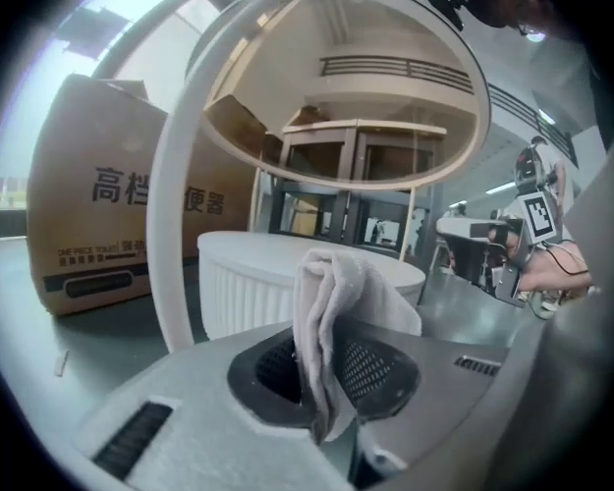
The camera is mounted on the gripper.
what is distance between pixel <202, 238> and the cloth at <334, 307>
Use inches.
Roughly 8.7 inches.

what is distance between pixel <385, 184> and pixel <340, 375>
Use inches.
Roughly 22.6 inches.

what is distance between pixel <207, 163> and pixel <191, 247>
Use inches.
Roughly 10.8 inches.

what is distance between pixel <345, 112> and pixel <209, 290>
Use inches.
Roughly 33.4 inches.

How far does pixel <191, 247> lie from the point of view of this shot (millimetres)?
Roughly 410 millimetres.

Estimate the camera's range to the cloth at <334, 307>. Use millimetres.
Roughly 80 millimetres.

